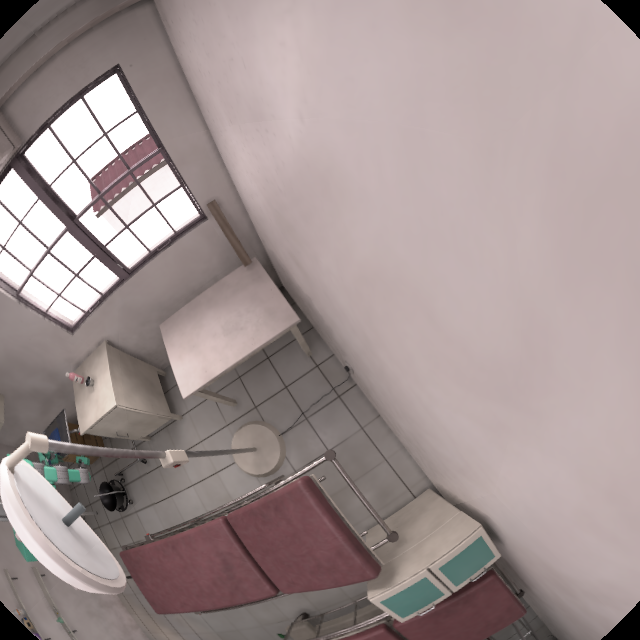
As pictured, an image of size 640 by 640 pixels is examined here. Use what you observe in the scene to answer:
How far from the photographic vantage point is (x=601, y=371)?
128mm

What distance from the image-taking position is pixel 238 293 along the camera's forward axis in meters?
1.569

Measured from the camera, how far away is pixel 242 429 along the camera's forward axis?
1.794 metres

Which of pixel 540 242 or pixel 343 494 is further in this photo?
pixel 343 494

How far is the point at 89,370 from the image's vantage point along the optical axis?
135.6 cm

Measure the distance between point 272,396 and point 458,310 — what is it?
1.816 m

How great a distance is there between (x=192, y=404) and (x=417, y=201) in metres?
2.292

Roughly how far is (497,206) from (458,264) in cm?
10.0

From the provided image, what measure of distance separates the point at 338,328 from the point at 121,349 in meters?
1.776

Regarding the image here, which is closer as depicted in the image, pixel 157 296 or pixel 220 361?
pixel 220 361

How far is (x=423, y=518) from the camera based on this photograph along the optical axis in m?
1.059

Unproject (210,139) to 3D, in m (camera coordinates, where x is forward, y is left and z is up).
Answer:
(1.018, 0.569, 0.938)

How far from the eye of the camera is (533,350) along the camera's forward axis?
212 mm

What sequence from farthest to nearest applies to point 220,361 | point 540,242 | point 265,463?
point 265,463, point 220,361, point 540,242

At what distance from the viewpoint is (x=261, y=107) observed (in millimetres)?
404

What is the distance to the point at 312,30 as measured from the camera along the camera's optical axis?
160mm

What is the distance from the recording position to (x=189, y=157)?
1.029m

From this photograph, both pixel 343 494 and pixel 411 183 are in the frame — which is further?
pixel 343 494

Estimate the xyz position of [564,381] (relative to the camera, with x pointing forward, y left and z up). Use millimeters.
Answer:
(180, -261, -66)

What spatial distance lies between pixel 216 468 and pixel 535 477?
82.67 inches

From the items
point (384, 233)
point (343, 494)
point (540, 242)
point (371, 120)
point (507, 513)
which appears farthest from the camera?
point (343, 494)

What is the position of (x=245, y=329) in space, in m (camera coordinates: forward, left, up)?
(1.451, 0.434, -0.055)

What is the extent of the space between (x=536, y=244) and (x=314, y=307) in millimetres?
1318
